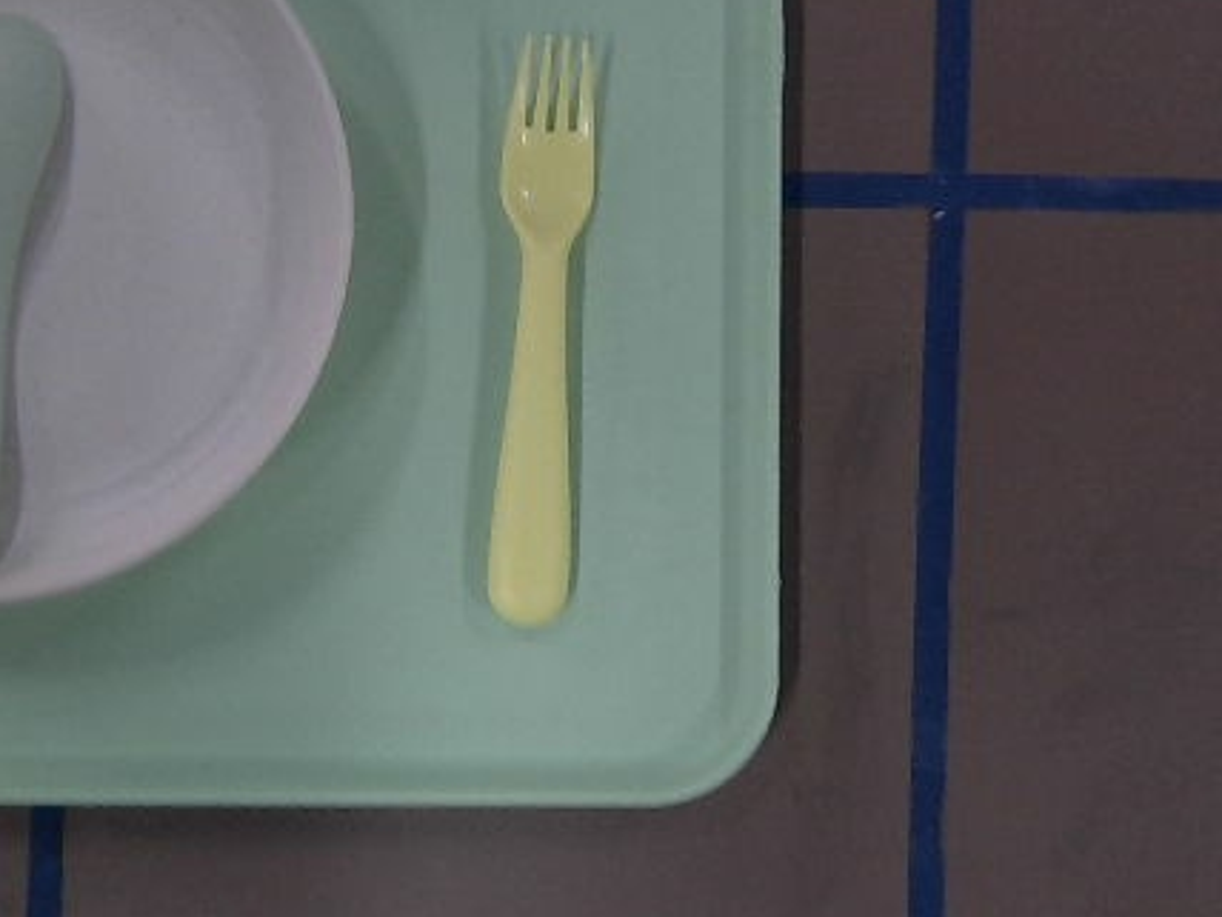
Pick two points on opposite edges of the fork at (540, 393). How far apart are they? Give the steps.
Actual size ~ 16.1 cm
Edge pixels: (533, 627), (551, 39)
Size in the image = sqrt((551 - 533)**2 + (627 - 39)**2) = 588 px
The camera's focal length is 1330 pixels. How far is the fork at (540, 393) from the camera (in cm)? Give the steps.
Depth = focal length * actual size / size in the image = 1330 * 16.1 / 588 = 36.4 cm
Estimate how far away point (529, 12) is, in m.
0.363
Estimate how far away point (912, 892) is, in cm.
36.4
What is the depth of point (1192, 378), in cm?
36.4
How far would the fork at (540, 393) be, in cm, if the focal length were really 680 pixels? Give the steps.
Depth = focal length * actual size / size in the image = 680 * 16.1 / 588 = 18.6 cm
